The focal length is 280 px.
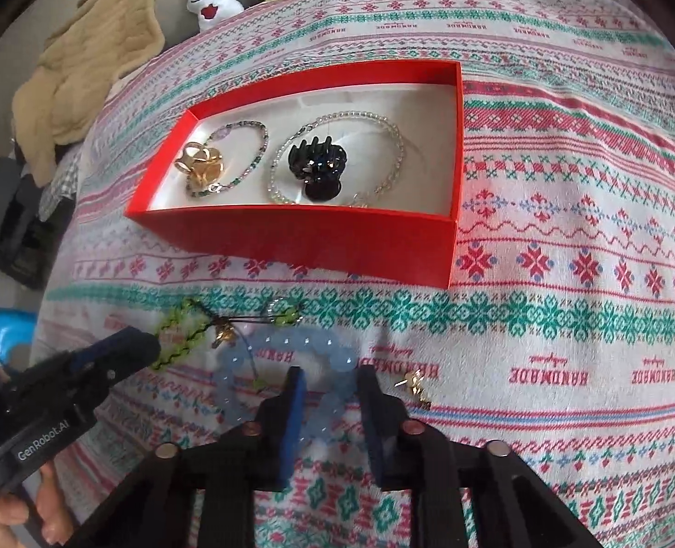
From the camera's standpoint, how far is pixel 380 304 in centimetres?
12.3

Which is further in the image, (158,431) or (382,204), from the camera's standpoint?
(158,431)

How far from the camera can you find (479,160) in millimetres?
134

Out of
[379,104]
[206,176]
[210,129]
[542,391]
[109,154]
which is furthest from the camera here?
[109,154]

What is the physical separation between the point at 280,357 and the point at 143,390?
113 millimetres

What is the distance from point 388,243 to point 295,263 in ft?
0.21

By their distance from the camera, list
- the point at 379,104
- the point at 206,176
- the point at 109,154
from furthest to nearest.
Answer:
the point at 109,154 > the point at 206,176 > the point at 379,104

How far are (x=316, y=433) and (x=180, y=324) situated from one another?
0.11 m

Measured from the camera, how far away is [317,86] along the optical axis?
132 mm

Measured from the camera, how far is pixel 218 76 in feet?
0.89

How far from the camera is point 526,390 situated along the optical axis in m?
0.09

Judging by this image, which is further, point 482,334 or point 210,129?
point 210,129

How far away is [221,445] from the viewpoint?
0.219 ft

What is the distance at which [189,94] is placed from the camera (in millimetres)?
286

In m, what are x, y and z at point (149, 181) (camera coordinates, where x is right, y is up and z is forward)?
(-0.119, 0.063, 0.147)

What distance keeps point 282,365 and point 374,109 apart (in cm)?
13.1

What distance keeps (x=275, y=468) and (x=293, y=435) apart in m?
0.02

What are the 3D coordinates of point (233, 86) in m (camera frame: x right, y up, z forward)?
(-0.098, 0.185, 0.220)

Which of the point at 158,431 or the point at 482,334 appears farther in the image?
the point at 158,431

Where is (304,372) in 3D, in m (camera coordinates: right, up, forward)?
(-0.015, -0.045, 0.124)

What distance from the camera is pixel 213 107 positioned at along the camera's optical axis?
15.8 centimetres

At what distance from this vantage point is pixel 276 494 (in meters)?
0.10

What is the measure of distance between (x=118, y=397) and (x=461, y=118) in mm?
266
